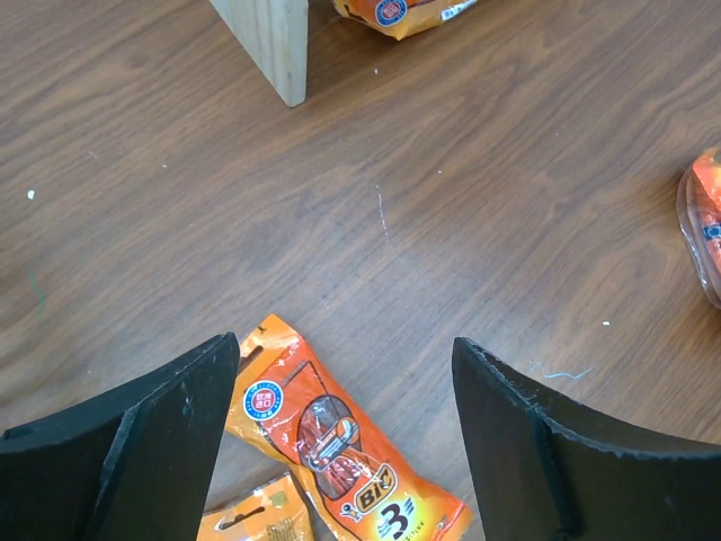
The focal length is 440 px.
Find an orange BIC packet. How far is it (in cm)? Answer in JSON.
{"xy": [291, 410], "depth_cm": 26.8}
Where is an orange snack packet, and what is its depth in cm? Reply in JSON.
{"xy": [399, 19], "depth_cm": 33.1}
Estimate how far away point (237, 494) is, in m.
0.28
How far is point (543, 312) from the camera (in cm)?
33.3
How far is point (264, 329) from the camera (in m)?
0.28
